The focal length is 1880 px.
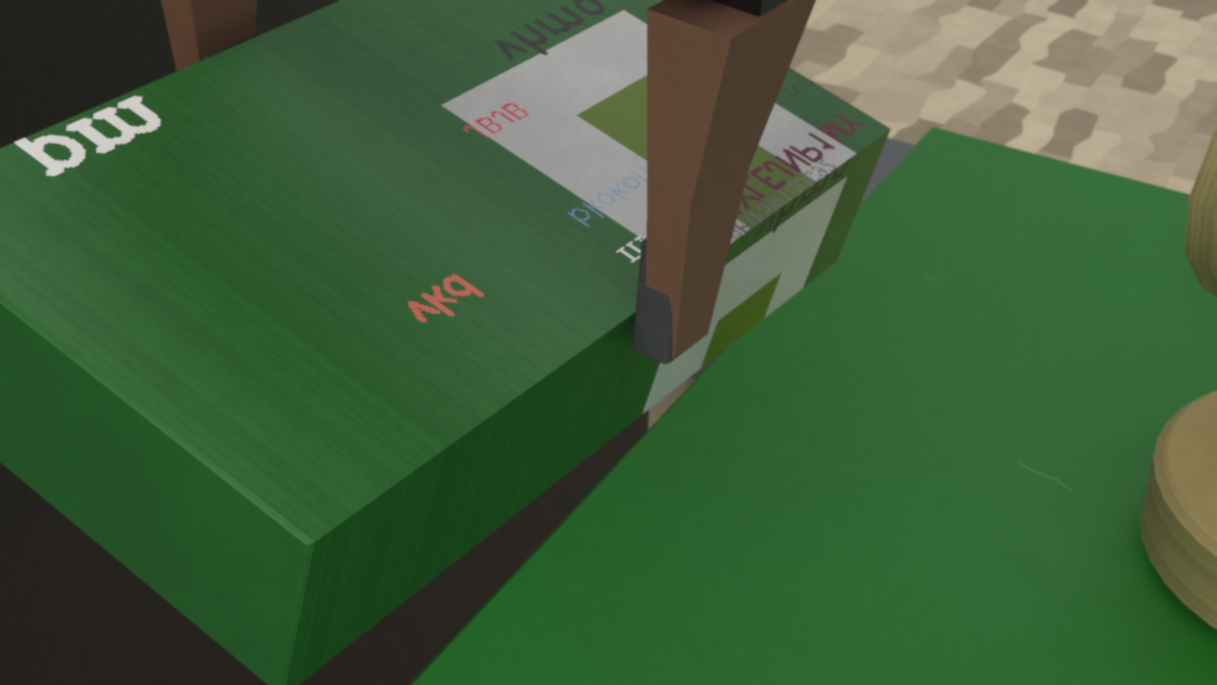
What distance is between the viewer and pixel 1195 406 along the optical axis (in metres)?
0.691

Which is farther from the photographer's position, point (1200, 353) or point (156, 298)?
point (1200, 353)

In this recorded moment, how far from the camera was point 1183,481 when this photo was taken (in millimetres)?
653

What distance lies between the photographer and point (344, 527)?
0.274 m

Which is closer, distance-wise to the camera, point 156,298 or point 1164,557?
point 156,298

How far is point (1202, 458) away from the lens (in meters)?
0.665

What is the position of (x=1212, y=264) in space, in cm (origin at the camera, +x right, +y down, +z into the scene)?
(19.8, -2.6, 61.6)

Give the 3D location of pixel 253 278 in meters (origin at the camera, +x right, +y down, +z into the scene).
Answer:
(-0.058, -0.010, 0.307)

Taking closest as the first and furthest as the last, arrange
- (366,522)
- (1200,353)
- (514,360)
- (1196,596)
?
1. (366,522)
2. (514,360)
3. (1196,596)
4. (1200,353)

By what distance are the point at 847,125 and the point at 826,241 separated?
26 mm

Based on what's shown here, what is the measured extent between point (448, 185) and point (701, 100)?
0.066 m

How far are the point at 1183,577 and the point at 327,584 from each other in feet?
1.434

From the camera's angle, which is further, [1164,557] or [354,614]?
[1164,557]

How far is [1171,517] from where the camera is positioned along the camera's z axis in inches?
25.45

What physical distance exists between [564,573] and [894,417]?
0.161 meters

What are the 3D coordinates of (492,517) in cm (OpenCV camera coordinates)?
(-2.0, 3.0, 32.3)

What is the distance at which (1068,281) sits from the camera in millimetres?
829

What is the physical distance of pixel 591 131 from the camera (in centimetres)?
36.1

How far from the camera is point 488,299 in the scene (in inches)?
12.48

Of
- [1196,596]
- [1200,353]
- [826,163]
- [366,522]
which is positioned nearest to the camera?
[366,522]

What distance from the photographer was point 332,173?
33.2cm

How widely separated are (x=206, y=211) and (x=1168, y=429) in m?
0.457

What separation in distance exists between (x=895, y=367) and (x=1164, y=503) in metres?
0.147
